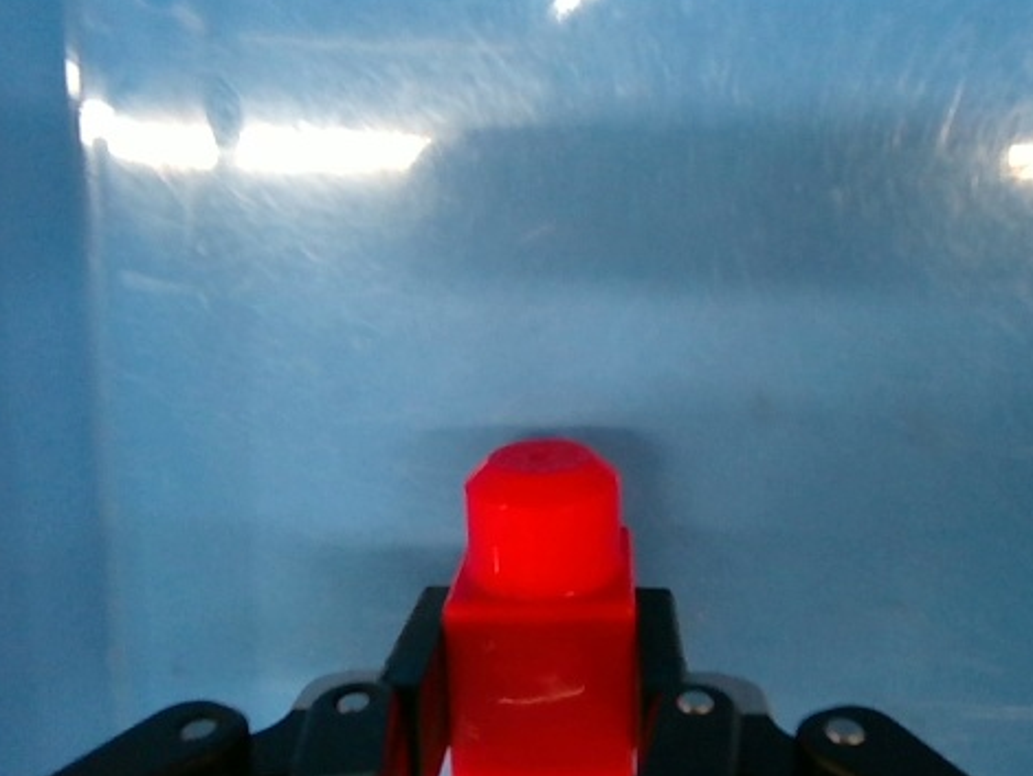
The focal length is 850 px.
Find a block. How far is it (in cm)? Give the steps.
Location: (539, 671)
Edge pixels: (442, 628), (635, 620)
Size in pixels = √((635 - 442)² + (628 - 620)²) = 193 px
True size ≈ 3.0 cm
Depth = focal length · true size / size in pixels = 850 · 3.0 / 193 = 13.2 cm
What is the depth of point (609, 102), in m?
0.15
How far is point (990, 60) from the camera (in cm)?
15.0
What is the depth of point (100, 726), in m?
0.17
